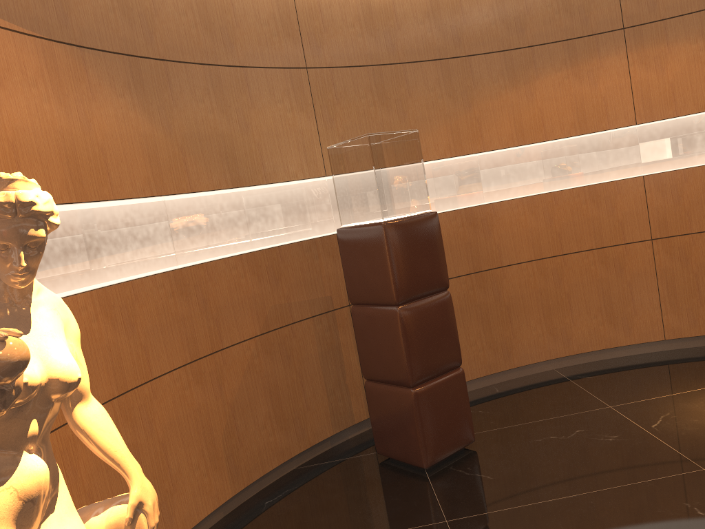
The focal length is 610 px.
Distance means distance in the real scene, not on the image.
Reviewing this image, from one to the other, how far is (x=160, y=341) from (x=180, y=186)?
870 mm

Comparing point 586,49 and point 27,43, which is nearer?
point 27,43

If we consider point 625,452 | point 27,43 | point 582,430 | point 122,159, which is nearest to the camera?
point 27,43

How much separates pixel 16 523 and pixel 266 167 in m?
2.78

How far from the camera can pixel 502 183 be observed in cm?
483

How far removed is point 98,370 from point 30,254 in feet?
4.80

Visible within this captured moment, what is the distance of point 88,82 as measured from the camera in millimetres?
2950

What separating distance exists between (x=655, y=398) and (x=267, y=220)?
2.84m

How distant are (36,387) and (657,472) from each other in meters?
2.97

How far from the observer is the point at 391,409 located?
3.68 metres

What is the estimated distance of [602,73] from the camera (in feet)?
15.7

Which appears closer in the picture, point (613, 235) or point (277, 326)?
point (277, 326)

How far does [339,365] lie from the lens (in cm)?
425

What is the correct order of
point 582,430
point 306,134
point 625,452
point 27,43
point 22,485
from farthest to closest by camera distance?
1. point 306,134
2. point 582,430
3. point 625,452
4. point 27,43
5. point 22,485

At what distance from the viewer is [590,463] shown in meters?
3.36

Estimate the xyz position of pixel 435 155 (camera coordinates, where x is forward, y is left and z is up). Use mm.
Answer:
(4669, -634, 834)

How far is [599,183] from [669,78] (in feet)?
3.06

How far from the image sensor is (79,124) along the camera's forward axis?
287cm

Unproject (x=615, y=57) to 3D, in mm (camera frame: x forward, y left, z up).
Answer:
(4768, -2056, 1616)

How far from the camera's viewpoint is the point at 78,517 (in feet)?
5.38

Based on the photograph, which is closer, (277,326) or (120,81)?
(120,81)

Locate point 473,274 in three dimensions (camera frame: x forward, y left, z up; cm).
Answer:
(481, -95, -8)

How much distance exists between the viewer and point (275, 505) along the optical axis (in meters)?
3.53
